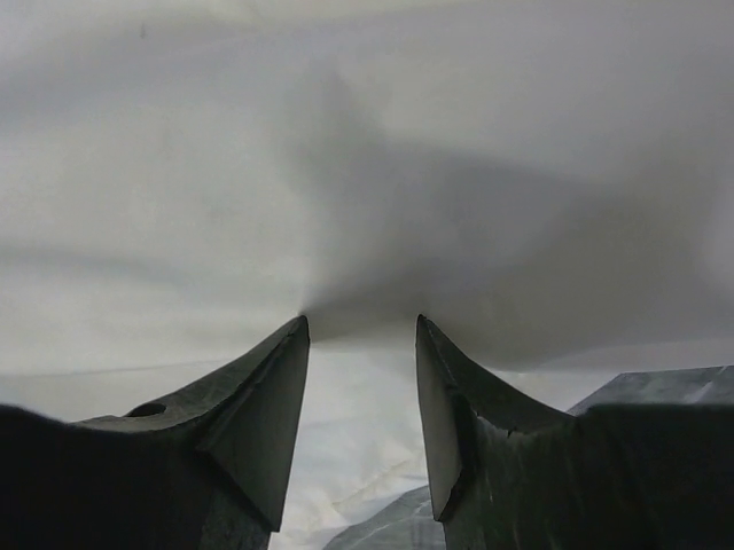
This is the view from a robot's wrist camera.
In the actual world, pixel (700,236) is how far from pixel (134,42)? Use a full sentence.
The estimated distance from pixel (134,42) to pixel (700,236) is 0.164 m.
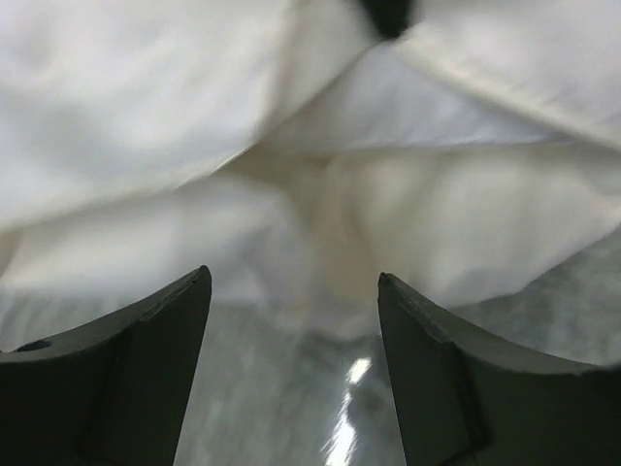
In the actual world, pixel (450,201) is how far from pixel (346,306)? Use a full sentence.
The estimated distance from pixel (346,306) to pixel (450,201) is 0.087 m.
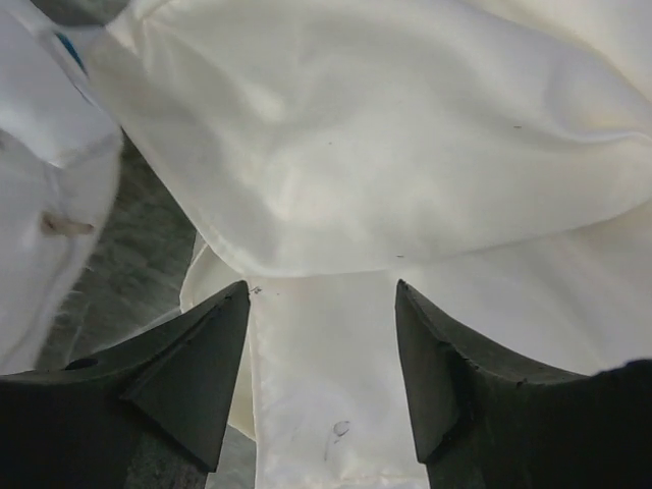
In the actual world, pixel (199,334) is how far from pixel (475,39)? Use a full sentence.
The estimated distance from pixel (475,39) to pixel (199,334) is 0.187 m.
